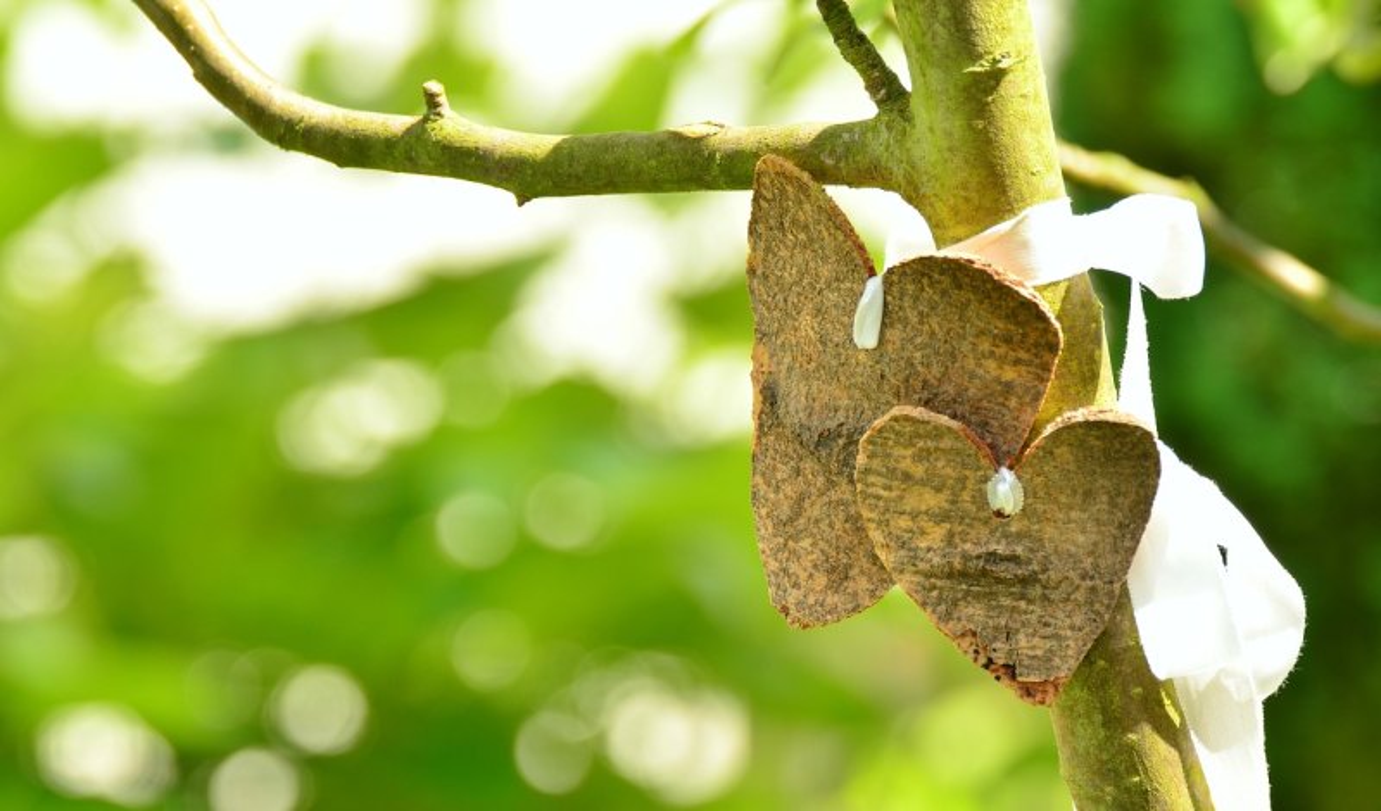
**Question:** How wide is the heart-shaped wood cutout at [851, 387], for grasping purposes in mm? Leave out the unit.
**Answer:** 63

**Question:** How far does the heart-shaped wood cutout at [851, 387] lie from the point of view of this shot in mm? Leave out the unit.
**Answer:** 391

